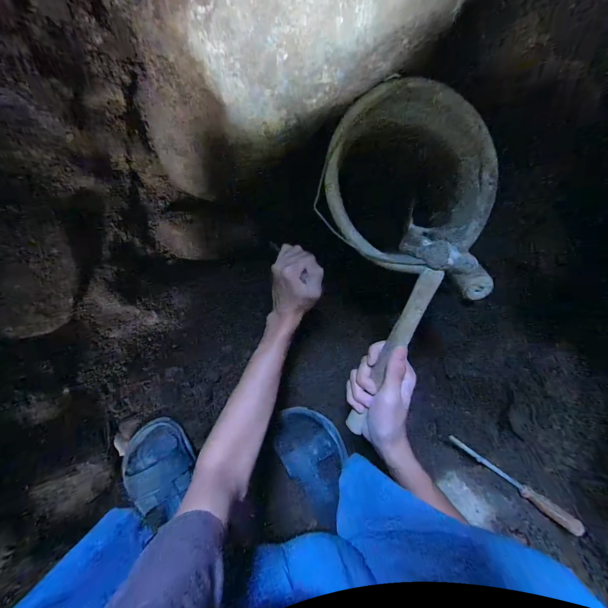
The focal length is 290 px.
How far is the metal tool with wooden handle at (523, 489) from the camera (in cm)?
44.9
